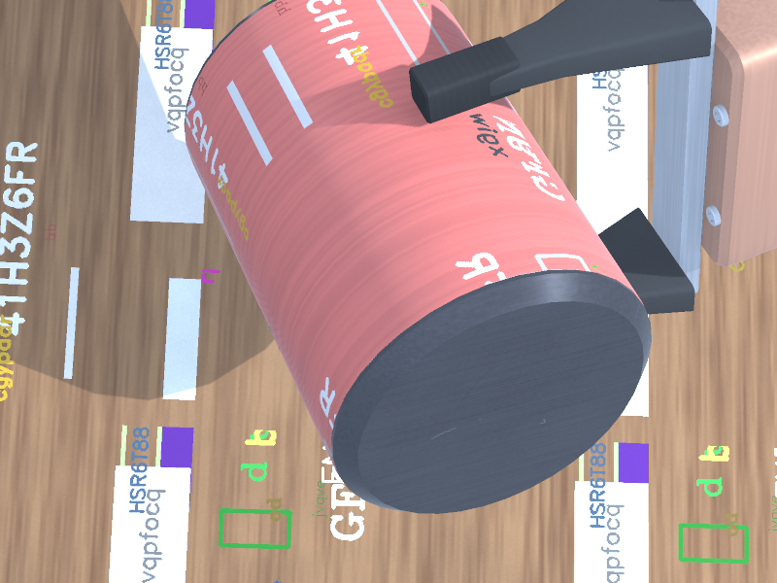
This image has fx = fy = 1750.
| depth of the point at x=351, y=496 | 74.5cm |
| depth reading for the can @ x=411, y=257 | 35.3cm |
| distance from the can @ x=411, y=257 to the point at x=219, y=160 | 7.1cm |
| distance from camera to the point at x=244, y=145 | 39.3cm |
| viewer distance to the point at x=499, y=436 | 37.6cm |
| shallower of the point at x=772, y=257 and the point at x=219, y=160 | The point at x=219, y=160 |
